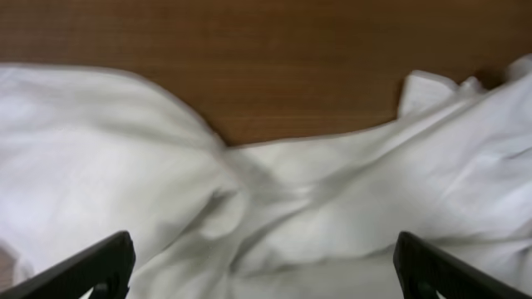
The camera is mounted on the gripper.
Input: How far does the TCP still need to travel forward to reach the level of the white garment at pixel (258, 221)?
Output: 76 mm
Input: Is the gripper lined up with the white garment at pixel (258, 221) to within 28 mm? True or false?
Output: false
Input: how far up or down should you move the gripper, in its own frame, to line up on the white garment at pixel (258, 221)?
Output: down 54 mm
